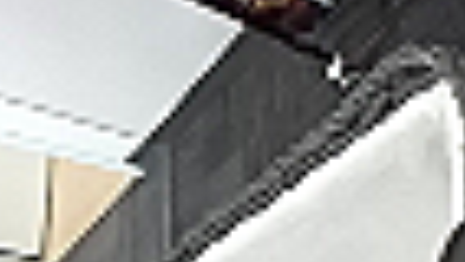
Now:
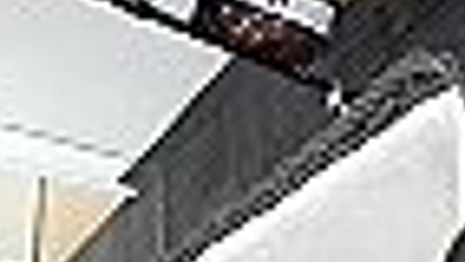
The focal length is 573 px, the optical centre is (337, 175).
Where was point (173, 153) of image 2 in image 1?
[180, 134]
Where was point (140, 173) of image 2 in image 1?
[147, 154]
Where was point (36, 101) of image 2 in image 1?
[48, 77]
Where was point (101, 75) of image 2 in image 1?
[111, 51]
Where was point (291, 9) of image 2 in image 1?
out of view
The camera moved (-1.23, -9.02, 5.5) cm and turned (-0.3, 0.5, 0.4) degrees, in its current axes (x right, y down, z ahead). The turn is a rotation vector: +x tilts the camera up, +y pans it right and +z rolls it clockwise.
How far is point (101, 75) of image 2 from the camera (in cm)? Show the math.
Same point in image 1: (111, 51)
Lens distortion: small
Without the rotation = (111, 51) rotated by (0.3, -0.5, -0.4) degrees = (104, 49)
Shift in y = 49 − 75 = -26 px
Pixels from centre = 49 − 175 = -126 px
Depth = (focal length × move down − pixels from centre × move ahead) / shift = (573 × (-9.02) − (-126) × 5.5) / (-26) = (-5168.46 − (-693)) / (-26) = -4475.46 / (-26) = 172.1 cm
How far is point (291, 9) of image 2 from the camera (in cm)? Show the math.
Same point in image 1: out of view, so can't triangulate
Depth ≈ 113.1 cm
